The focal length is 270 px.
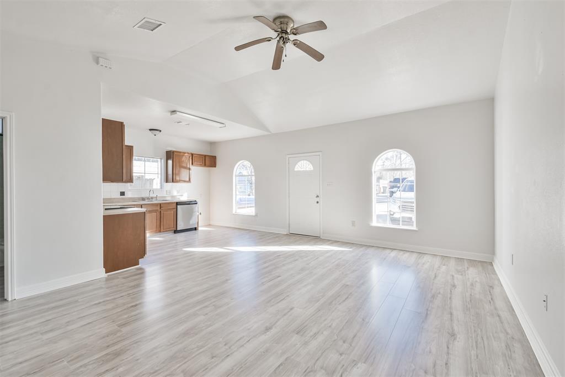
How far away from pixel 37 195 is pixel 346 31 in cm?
410

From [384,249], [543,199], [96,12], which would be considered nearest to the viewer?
[543,199]

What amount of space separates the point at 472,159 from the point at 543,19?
3106 mm

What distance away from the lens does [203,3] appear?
2584 millimetres

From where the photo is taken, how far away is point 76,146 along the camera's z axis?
339 cm

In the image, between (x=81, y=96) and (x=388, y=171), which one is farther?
(x=388, y=171)

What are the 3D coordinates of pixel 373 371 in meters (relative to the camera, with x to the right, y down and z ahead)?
(0.61, 1.23, 1.79)

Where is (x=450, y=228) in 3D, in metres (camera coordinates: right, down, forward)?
(2.95, 0.69, 4.67)

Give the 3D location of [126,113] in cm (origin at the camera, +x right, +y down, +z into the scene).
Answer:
(-297, -142, 505)

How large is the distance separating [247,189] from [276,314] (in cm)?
540

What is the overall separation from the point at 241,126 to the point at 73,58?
10.8 feet

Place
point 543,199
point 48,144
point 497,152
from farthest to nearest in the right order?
point 497,152
point 48,144
point 543,199

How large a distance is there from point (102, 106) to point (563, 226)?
19.0ft

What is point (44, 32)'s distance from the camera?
9.60 feet

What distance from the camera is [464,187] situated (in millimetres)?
4543

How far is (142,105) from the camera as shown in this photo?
4520 millimetres

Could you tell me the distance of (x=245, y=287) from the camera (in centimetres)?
327

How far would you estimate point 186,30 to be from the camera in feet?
9.96

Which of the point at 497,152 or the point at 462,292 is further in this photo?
the point at 497,152

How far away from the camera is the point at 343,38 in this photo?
3.33 m

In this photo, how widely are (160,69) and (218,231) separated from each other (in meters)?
4.22

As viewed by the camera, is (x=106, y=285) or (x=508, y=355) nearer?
(x=508, y=355)

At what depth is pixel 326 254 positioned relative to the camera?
4859 mm
